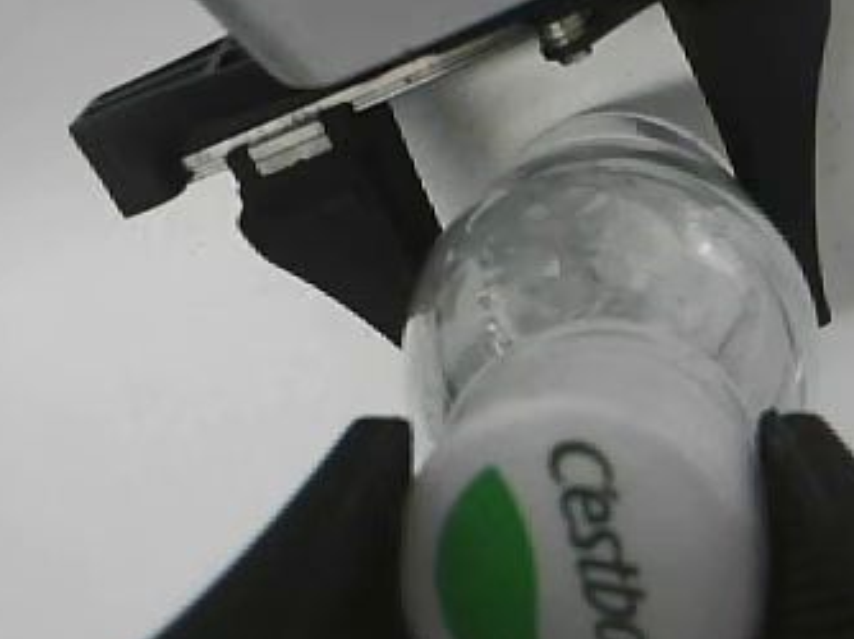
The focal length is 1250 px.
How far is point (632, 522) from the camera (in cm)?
9.6
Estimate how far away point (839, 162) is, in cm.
26.9
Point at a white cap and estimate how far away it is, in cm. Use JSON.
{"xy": [586, 525], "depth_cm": 9.7}
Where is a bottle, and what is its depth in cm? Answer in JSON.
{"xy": [525, 543], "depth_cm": 9.8}
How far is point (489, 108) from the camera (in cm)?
27.1
